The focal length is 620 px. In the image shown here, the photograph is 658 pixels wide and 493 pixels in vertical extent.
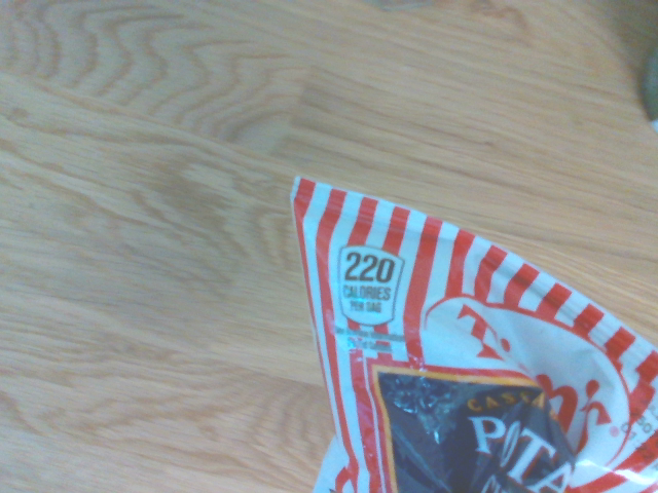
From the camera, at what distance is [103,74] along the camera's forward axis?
11.22 inches

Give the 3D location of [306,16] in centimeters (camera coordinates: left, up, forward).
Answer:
(1.1, 10.9, 30.5)

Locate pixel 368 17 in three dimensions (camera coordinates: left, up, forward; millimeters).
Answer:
(-19, 111, 311)

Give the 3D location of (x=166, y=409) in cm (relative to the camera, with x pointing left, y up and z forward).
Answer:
(7.4, -7.6, 28.2)

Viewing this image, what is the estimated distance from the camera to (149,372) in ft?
0.92

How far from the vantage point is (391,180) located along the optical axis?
1.017ft

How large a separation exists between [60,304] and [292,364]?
10.7 centimetres

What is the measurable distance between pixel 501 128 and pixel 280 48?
4.70 inches

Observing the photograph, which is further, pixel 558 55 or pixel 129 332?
pixel 558 55

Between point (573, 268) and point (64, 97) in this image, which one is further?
point (573, 268)

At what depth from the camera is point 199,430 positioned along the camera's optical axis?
28.4 centimetres

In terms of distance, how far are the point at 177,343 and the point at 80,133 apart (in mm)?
105

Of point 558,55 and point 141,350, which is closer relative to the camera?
point 141,350

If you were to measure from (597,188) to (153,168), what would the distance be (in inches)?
8.97

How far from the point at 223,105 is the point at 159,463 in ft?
0.55

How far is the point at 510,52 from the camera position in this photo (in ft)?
1.07

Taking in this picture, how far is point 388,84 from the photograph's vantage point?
312mm

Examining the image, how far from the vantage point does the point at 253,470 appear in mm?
288

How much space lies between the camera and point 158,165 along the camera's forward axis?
0.29m

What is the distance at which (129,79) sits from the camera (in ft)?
0.94

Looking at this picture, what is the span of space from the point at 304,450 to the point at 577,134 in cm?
21.4
